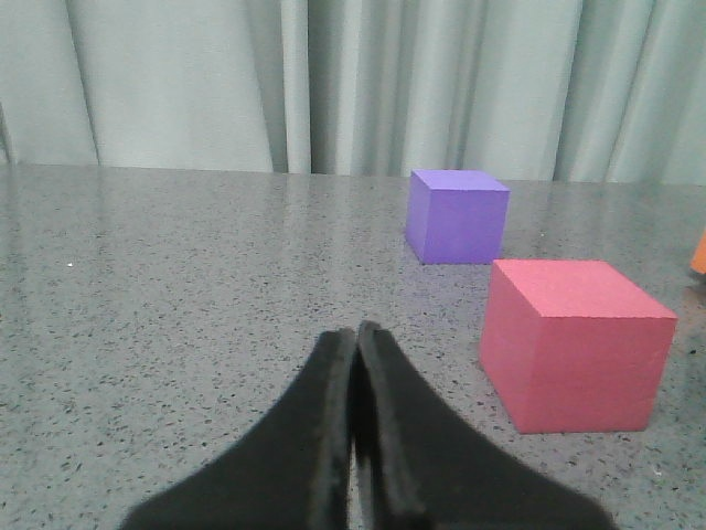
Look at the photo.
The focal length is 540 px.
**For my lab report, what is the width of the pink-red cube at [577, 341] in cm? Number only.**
8.6

